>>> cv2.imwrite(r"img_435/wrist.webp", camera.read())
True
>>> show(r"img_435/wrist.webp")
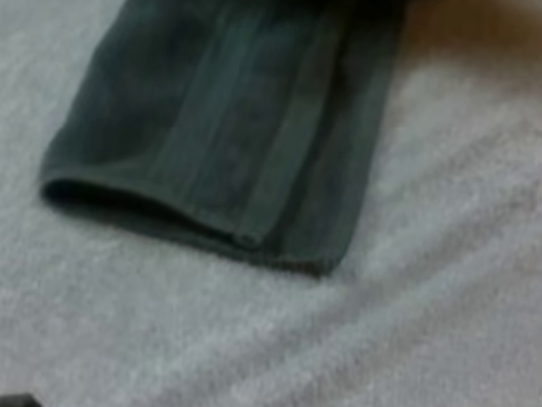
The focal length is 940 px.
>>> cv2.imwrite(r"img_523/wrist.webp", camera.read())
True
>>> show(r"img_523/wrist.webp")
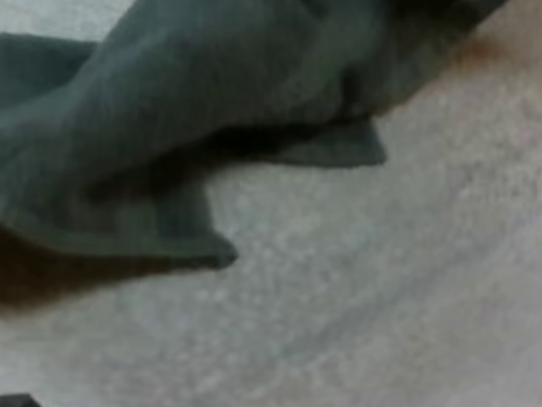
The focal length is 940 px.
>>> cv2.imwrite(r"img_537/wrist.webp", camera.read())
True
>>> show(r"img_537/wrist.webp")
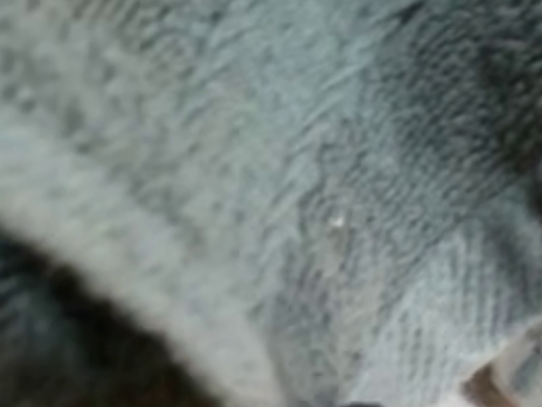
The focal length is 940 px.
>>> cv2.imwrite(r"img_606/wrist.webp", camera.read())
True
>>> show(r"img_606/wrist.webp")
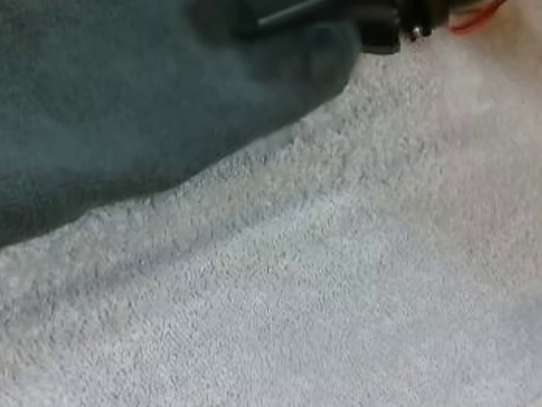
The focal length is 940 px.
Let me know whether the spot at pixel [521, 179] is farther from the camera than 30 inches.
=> No.
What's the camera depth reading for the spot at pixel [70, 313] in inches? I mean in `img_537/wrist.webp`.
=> 3.7 inches.
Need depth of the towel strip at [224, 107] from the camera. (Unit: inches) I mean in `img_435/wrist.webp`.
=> 19.4 inches.
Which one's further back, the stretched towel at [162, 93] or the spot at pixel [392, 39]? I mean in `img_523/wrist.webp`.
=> The spot at pixel [392, 39].
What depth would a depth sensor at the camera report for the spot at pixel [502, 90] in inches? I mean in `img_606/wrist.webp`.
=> 21.4 inches.
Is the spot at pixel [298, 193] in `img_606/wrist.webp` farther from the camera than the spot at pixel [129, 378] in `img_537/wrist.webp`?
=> Yes.
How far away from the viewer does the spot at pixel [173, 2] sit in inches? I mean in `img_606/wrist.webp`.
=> 16.4 inches.
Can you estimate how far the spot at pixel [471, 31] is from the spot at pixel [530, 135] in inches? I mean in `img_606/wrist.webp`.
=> 2.7 inches.
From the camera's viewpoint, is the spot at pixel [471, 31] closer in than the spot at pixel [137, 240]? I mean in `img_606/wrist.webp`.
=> No.
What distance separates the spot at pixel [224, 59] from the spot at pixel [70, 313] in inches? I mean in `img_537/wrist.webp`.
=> 1.2 inches.
